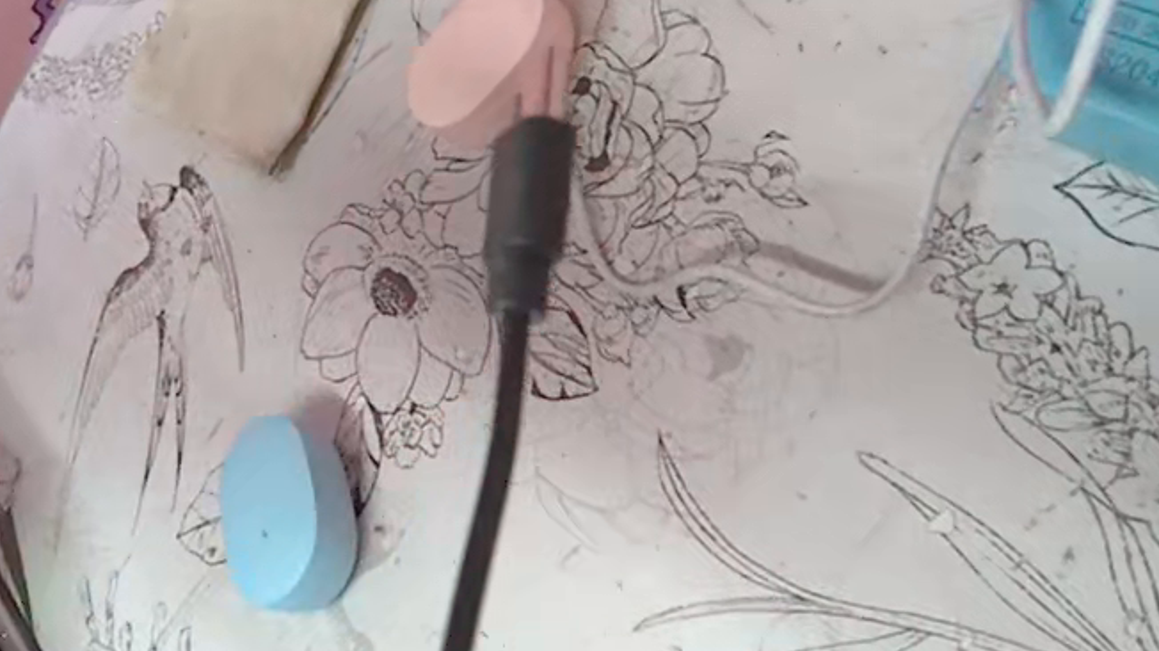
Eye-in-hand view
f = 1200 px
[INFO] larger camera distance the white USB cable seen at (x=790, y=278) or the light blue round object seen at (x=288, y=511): the light blue round object
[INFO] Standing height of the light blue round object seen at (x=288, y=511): 25mm
